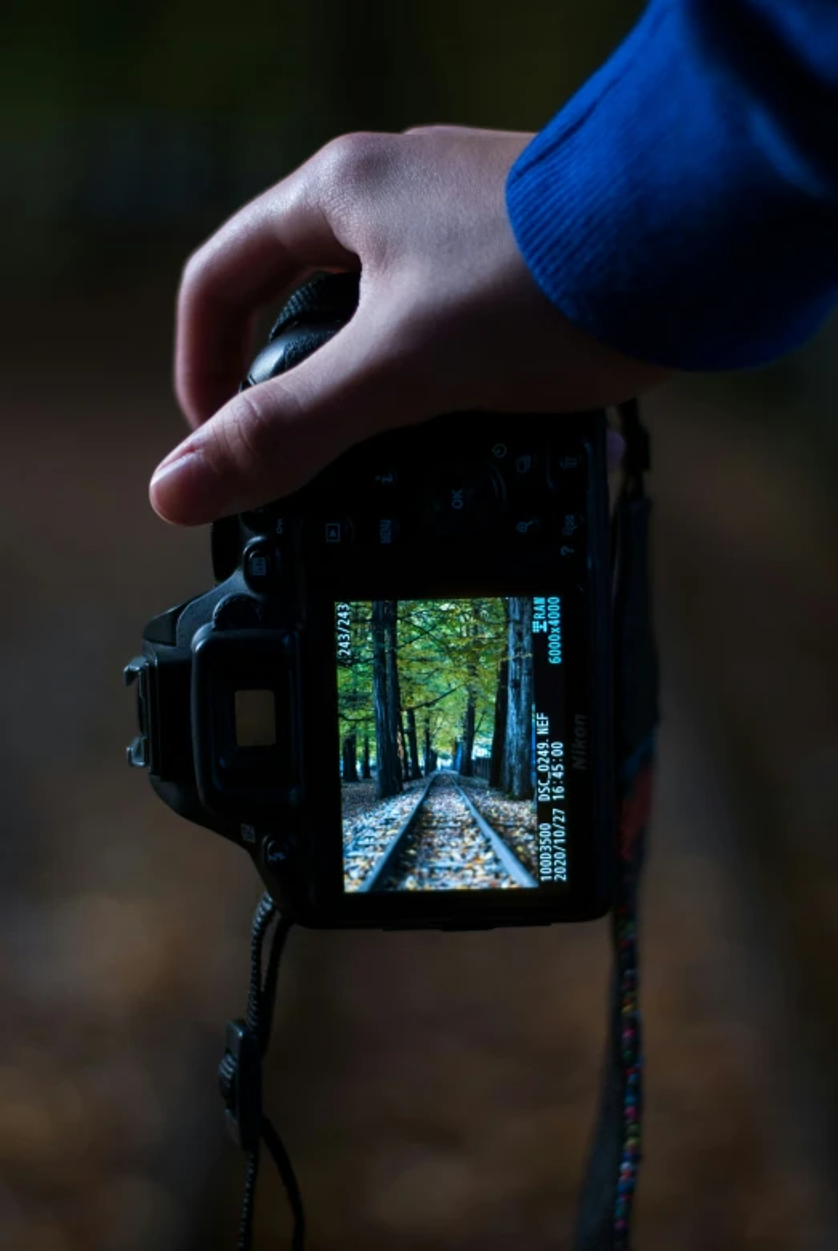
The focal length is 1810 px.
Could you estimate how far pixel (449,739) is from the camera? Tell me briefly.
Measured from the camera, pixel (449,739) is 37.1cm away.

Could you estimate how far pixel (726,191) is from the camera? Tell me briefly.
Measured from the camera, pixel (726,191) is 30.9cm away.

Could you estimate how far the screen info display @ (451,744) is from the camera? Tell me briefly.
Measured from the camera, the screen info display @ (451,744) is 37.0cm away.

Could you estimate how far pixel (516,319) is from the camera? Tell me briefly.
Measured from the camera, pixel (516,319) is 33.2cm away.

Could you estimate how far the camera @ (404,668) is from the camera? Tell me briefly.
Measured from the camera, the camera @ (404,668) is 36.3cm away.

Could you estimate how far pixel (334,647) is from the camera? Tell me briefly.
Measured from the camera, pixel (334,647) is 36.3cm away.

